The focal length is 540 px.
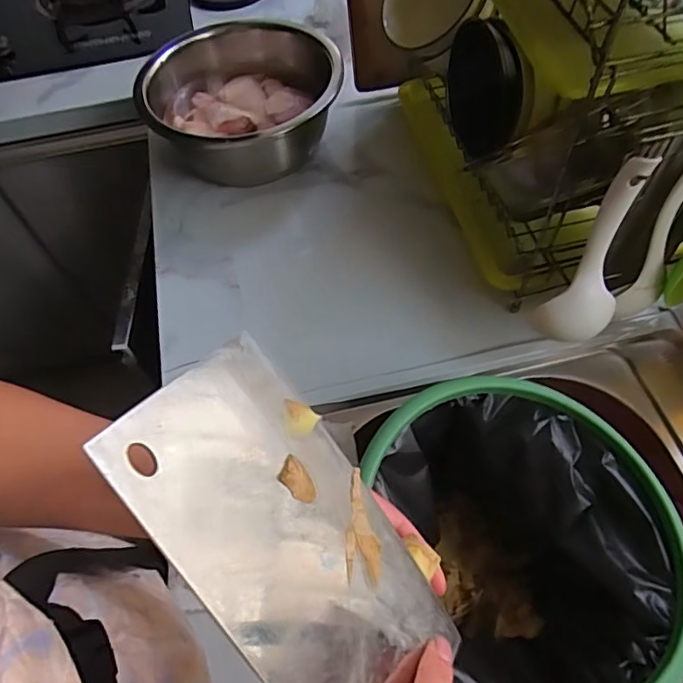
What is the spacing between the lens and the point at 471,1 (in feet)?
1.831

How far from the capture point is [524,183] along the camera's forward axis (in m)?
0.494

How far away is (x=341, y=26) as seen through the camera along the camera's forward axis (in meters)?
0.868

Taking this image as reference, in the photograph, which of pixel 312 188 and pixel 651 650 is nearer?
pixel 651 650

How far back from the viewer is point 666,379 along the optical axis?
0.570 m

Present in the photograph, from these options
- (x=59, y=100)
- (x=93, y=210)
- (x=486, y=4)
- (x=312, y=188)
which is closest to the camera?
(x=486, y=4)

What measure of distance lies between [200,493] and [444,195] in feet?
1.770

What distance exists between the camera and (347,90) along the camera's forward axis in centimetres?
76.9

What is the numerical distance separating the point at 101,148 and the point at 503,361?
726 mm

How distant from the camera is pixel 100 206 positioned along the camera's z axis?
945 millimetres

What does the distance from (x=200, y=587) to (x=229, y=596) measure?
0.042ft

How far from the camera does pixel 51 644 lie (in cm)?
23.2

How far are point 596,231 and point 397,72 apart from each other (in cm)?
44.5

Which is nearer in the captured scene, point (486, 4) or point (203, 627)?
point (203, 627)

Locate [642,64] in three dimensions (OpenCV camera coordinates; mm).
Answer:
(202, -186, 360)

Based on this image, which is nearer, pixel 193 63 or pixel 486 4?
pixel 486 4

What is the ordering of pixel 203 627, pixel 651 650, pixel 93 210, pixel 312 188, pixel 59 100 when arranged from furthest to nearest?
pixel 93 210, pixel 59 100, pixel 312 188, pixel 203 627, pixel 651 650

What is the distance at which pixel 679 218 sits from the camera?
16.97 inches

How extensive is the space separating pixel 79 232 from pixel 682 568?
0.998 metres

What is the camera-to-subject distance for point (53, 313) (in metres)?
1.066

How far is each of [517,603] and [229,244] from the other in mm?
484

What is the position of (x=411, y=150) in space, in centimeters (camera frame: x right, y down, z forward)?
(9.1, -24.8, 69.9)

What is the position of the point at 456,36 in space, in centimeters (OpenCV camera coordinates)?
(12.3, -32.7, 57.6)
